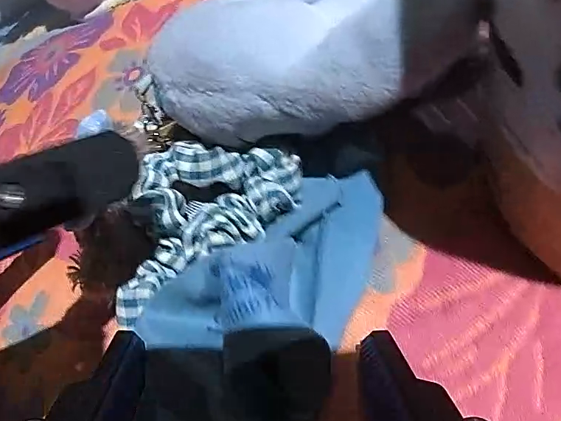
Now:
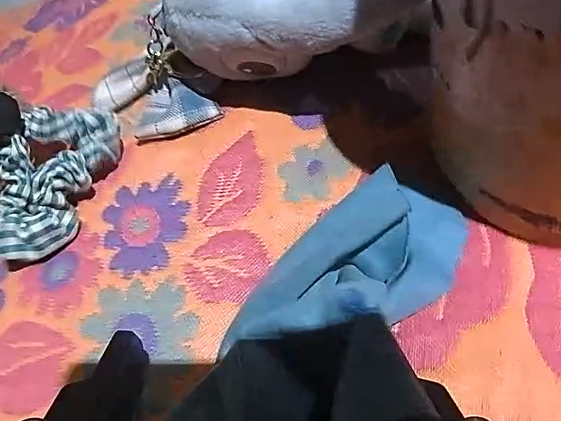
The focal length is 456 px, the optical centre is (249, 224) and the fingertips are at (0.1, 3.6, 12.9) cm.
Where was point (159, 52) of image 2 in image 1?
[156, 126]
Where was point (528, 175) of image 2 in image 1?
out of view
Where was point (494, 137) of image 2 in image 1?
out of view
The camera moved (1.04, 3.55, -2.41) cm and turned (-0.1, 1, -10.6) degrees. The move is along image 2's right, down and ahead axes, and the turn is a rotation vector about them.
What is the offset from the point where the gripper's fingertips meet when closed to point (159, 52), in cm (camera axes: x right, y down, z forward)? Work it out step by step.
Match in image 1: (156, 126)
Lens distortion: too large to triangulate
Estimated depth ≈ 19.8 cm
Right of the camera ≈ -4.2 cm
Down from the camera ≈ -8.0 cm
From the fingertips = (right, down, depth) − fingertips = (-4.2, -8.0, 19.8) − (0.1, 3.6, 12.9) = (-4.3, -11.6, 6.9) cm
Is that point where the fingertips would close? no
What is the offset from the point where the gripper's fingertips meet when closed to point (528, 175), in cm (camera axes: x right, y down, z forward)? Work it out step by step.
Match in image 1: out of view, so can't triangulate
Estimated depth ≈ 11.0 cm
Right of the camera ≈ 7.8 cm
Down from the camera ≈ -1.4 cm
From the fingertips = (right, down, depth) − fingertips = (7.8, -1.4, 11.0) − (0.1, 3.6, 12.9) = (7.7, -5.0, -1.9) cm
Is that point where the fingertips would close? no
